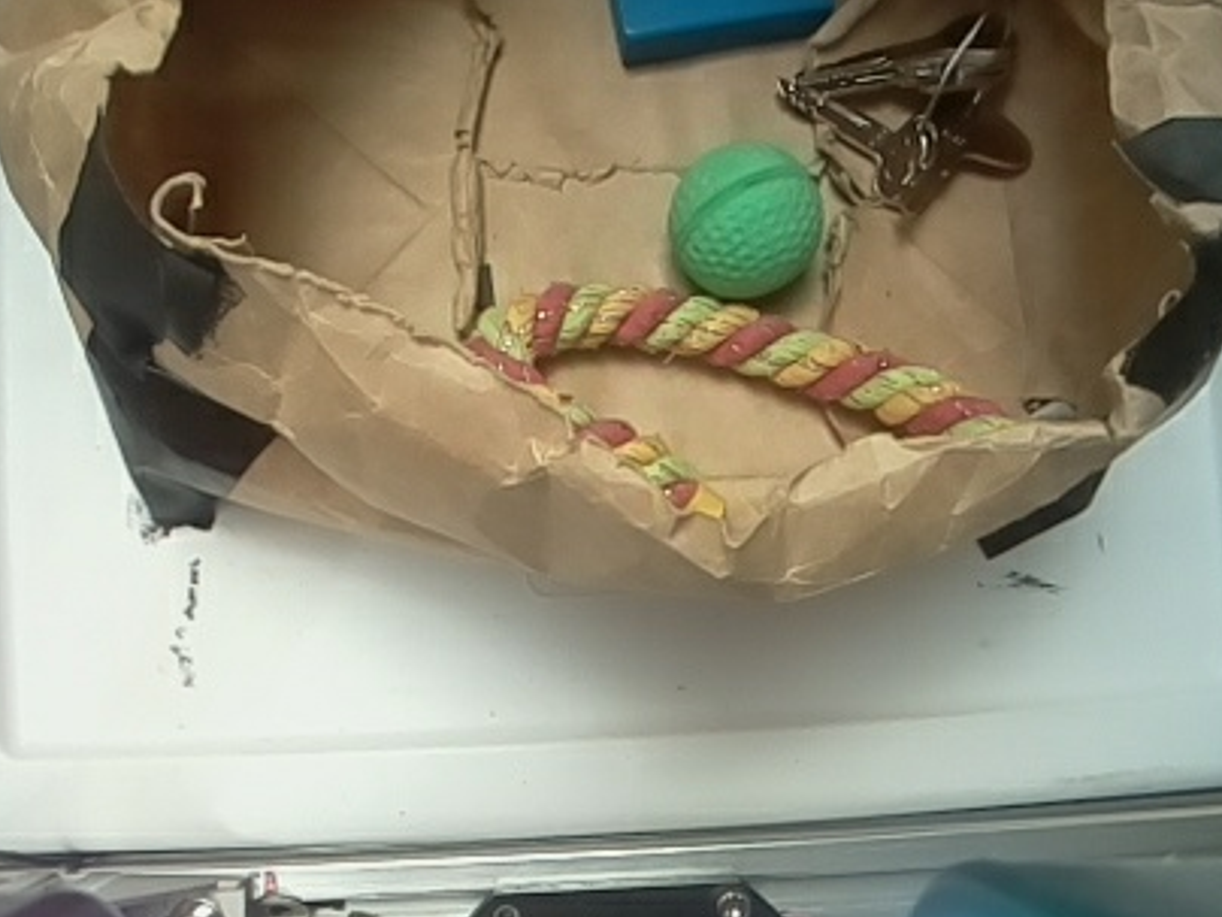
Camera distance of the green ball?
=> ~0.255 m
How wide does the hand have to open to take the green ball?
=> ~0.039 m
